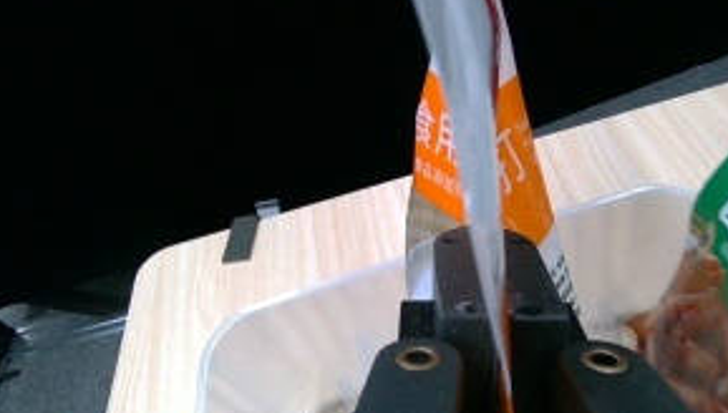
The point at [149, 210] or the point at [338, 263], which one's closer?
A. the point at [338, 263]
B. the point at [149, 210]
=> A. the point at [338, 263]
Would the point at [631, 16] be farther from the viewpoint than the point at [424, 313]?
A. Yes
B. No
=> A. Yes
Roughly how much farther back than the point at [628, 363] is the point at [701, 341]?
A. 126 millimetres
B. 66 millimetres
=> A. 126 millimetres
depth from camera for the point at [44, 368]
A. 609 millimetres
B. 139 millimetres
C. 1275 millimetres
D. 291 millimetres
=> C. 1275 millimetres
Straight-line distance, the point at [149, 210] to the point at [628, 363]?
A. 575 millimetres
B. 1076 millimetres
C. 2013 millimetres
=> B. 1076 millimetres
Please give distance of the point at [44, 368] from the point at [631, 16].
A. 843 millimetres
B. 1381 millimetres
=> B. 1381 millimetres
